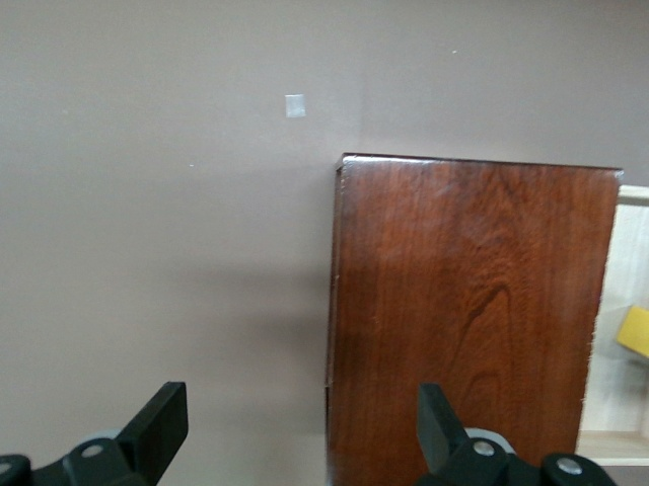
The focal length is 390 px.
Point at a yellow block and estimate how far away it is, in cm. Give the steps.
Position in the image: (634, 331)
Edges: (632, 307), (632, 349)
Span in the image = 349 − 307 = 42 px
True span ≈ 5.2 cm
Depth = focal length × true span ÷ span in the image = 390 × 5.2 ÷ 42 = 48.3 cm
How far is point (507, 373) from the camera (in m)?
0.38
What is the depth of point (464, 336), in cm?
37.7
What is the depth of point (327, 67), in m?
0.53
